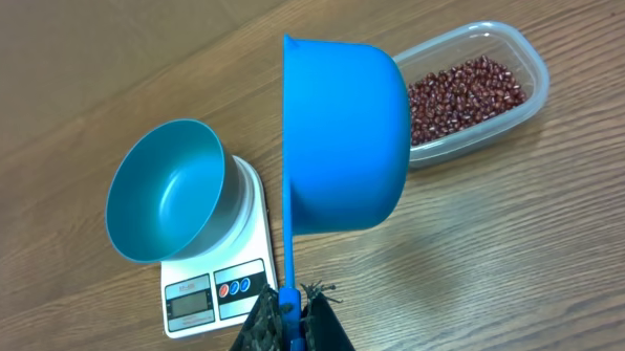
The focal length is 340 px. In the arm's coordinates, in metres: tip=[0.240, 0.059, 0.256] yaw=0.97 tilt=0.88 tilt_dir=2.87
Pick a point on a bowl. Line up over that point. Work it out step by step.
Bowl: pixel (486, 38)
Where the gripper would land: (407, 320)
Error right in the image: about 0.111 m
Error up in the image: about 0.258 m
Image right, in the arm's axes = (cos(yaw), sin(yaw)) = (cos(0.97), sin(0.97)) = (0.565, 0.825)
Image up, in the arm's axes = (-sin(yaw), cos(yaw)) = (-0.825, 0.565)
Move = error right * image right + error up * image up = 0.111 * (0.565, 0.825) + 0.258 * (-0.825, 0.565) = (-0.150, 0.237) m
Goal = tip + move = (0.240, 0.059) + (-0.150, 0.237) = (0.090, 0.296) m
Distance to move = sqrt((-0.150)^2 + 0.237^2) = 0.280 m
Already lined up (within 0.02 m)? 0.280 >= 0.02, so no
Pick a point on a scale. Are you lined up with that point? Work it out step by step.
Scale: pixel (213, 283)
Where the gripper would land: (407, 320)
Error right in the image: about -0.215 m
Error up in the image: about 0.039 m
Image right, in the arm's axes = (cos(yaw), sin(yaw)) = (cos(0.97), sin(0.97)) = (0.565, 0.825)
Image up, in the arm's axes = (-sin(yaw), cos(yaw)) = (-0.825, 0.565)
Move = error right * image right + error up * image up = -0.215 * (0.565, 0.825) + 0.039 * (-0.825, 0.565) = (-0.154, -0.155) m
Goal = tip + move = (0.240, 0.059) + (-0.154, -0.155) = (0.086, -0.096) m
Distance to move = sqrt((-0.154)^2 + (-0.155)^2) = 0.218 m
Lined up (within 0.02 m)? 0.218 >= 0.02, so no
